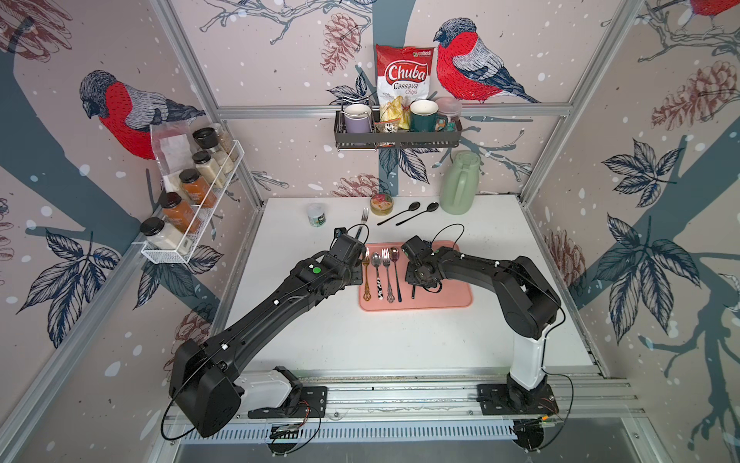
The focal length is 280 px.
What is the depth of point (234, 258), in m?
1.097
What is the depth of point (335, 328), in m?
0.893
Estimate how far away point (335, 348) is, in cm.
83.9
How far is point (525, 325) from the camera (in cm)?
51.2
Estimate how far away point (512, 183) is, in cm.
125.8
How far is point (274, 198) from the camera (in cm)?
125.3
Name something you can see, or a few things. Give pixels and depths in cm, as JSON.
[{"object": "green plastic jug", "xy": [457, 192], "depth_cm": 103.1}, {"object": "yellow round tin", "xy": [381, 204], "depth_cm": 117.0}, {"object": "black spoon near tin", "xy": [415, 205], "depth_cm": 120.3}]
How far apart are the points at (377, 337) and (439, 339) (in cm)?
19.2
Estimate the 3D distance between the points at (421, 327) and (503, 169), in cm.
76.2
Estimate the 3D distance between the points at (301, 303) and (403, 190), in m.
0.850
